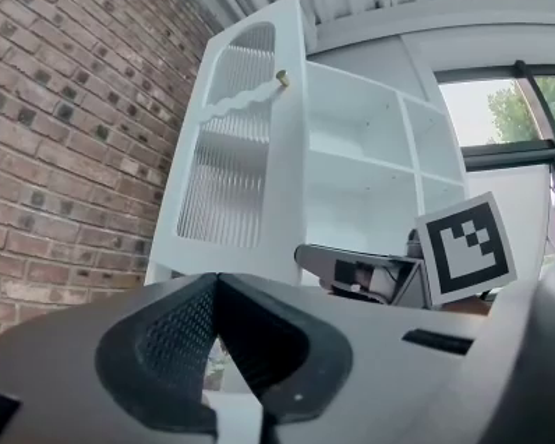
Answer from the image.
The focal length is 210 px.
### Tell me the distance from the viewpoint to the point at [320, 46]. Measure in m.
1.22m.

### What's the z-distance of the point at [77, 16] from the camera, in m?
0.23m.

### What's the distance from my viewpoint to the point at [49, 281], in m?
0.34m.

### If I'm looking through this camera, how far away is the point at [388, 168], in m?
0.60m.

